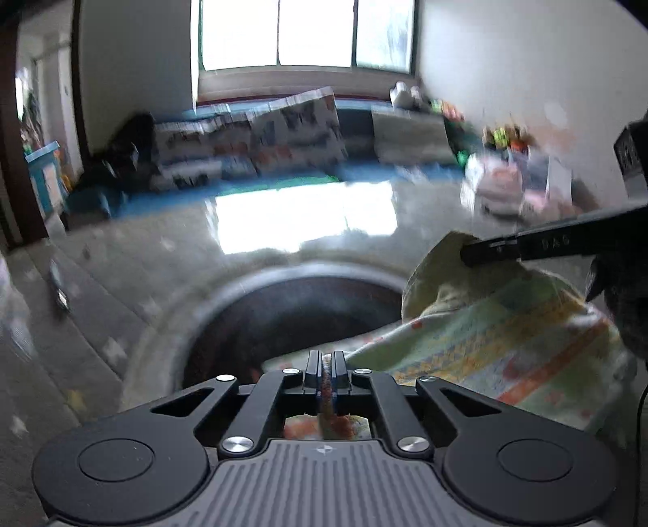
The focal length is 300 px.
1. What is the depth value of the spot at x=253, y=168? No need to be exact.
approximately 1552 millimetres
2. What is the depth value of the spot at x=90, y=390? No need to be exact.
approximately 178 millimetres
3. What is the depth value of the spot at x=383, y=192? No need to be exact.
approximately 504 millimetres
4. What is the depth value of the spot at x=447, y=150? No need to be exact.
approximately 1874 millimetres
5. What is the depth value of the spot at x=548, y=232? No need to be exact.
approximately 142 millimetres
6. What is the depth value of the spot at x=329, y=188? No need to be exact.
approximately 504 millimetres
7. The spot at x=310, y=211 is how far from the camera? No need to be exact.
approximately 430 millimetres
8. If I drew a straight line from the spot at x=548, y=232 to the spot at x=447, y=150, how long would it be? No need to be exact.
approximately 2099 millimetres
